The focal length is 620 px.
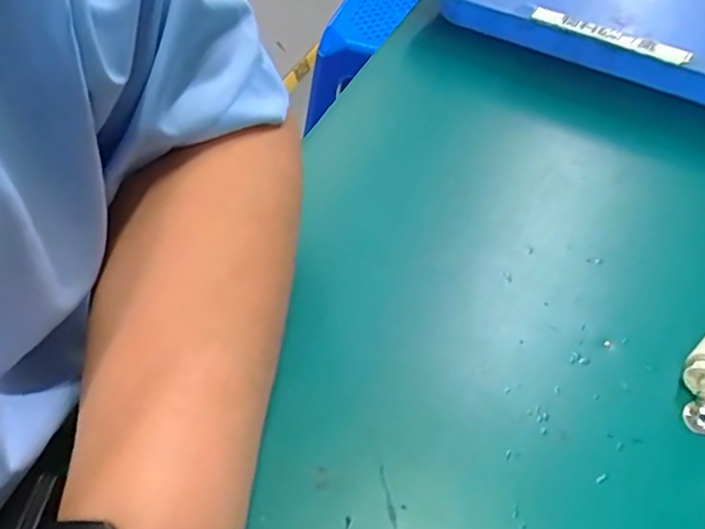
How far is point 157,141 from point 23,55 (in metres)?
0.06

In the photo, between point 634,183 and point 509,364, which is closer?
point 509,364

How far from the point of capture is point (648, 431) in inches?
11.01

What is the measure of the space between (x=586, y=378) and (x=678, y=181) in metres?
0.16

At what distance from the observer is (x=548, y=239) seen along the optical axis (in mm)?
343

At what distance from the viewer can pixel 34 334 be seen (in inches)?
8.56

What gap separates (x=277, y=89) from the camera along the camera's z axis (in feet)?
0.89

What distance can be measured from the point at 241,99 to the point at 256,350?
0.10 metres

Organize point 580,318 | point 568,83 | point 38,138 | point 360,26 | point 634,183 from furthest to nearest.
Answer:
point 360,26
point 568,83
point 634,183
point 580,318
point 38,138

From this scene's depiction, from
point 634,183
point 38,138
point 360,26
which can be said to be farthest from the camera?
point 360,26

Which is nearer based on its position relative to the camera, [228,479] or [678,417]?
[228,479]

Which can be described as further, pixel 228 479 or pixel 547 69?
pixel 547 69

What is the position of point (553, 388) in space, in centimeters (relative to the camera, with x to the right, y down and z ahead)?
(9.3, 5.7, 29.0)

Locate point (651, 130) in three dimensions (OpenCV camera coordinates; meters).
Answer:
(0.197, -0.088, 0.417)

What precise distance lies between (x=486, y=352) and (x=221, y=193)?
0.15 m

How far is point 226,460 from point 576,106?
13.85 inches

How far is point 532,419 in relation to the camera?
28.1 cm

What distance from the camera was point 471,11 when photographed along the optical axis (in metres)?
0.46

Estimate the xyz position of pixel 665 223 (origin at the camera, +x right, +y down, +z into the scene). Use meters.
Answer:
(0.175, -0.023, 0.355)

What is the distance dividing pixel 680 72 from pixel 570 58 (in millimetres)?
72

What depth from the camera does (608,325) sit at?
31.0 centimetres

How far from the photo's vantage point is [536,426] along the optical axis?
0.28 m

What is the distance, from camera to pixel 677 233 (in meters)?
0.35
